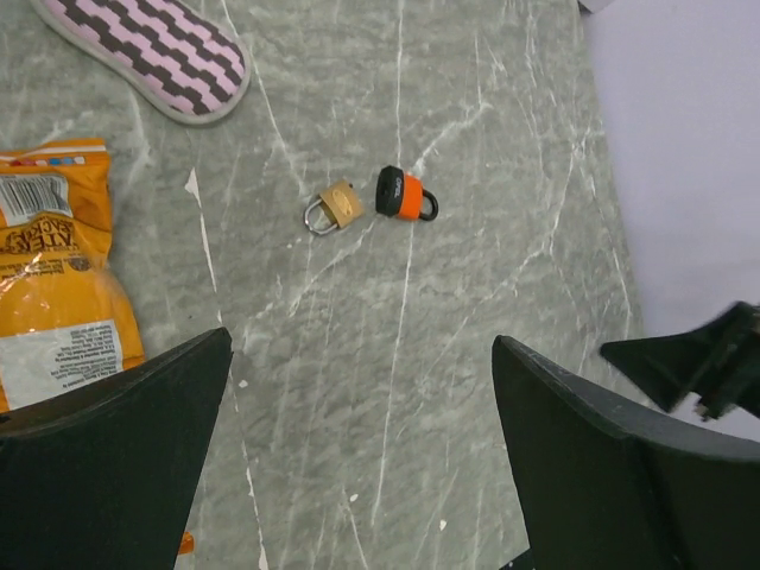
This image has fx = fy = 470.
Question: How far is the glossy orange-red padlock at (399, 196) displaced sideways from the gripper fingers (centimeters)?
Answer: right 2.2

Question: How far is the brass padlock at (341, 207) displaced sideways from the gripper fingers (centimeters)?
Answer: left 3.1

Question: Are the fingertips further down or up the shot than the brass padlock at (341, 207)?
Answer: down

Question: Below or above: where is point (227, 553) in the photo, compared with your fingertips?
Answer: below

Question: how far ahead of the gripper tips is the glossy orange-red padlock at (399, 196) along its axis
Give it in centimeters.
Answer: 27.0

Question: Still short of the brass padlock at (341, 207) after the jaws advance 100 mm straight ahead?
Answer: yes

